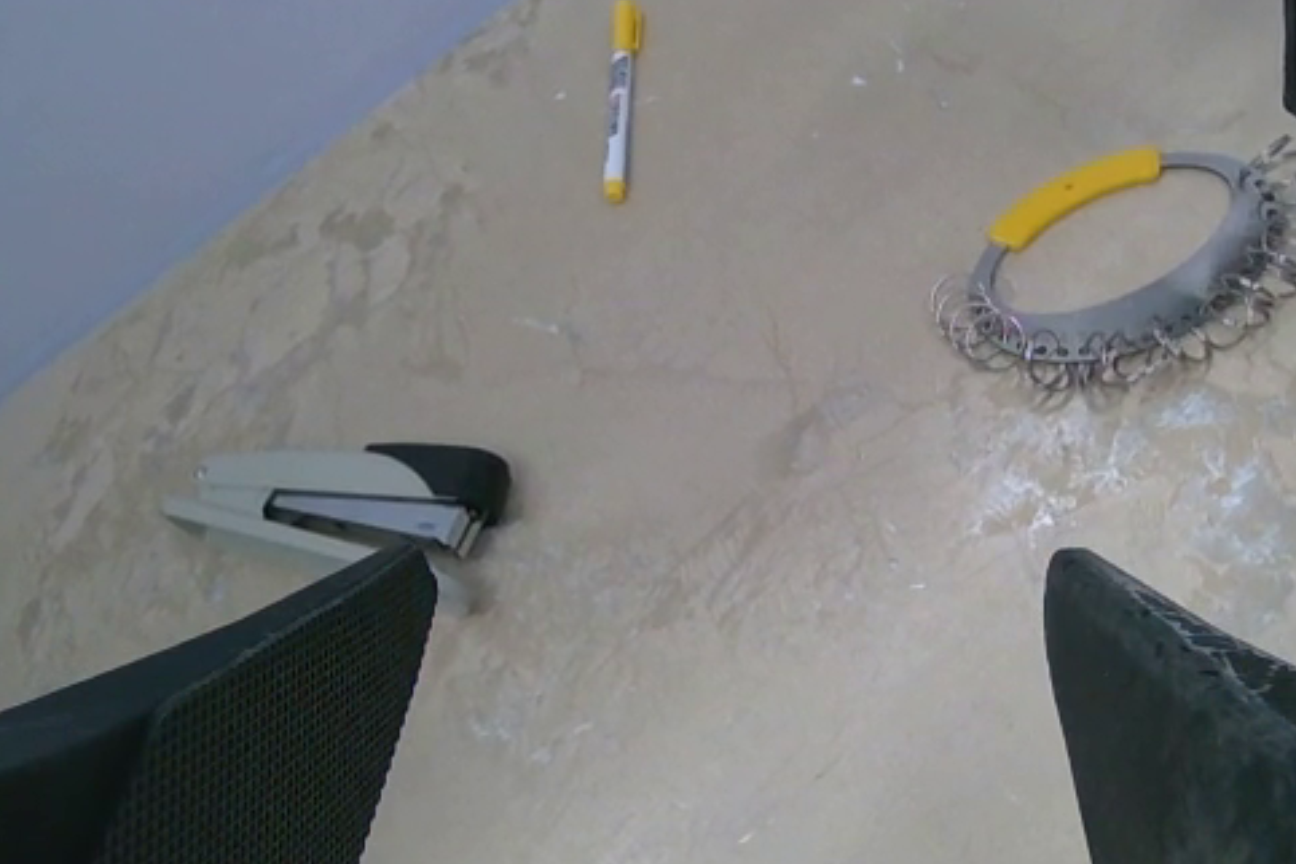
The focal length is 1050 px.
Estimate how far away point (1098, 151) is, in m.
0.457
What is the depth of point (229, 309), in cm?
54.0
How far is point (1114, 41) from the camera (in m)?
0.486
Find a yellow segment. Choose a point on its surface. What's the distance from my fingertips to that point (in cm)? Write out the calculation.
Where the fingertips would meet: at (736, 576), depth ≈ 14.8 cm
Yellow segment: at (1122, 170), depth ≈ 44.4 cm
Forward = object depth - fingertip depth = 44.4 - 14.8 = 29.6 cm
Right of the fingertips ≈ 14.8 cm
Down from the fingertips ≈ -12.3 cm
Distance = √(forward² + right² + down²) = √(29.6² + 14.8² + (-12.3)²) = 35.3 cm
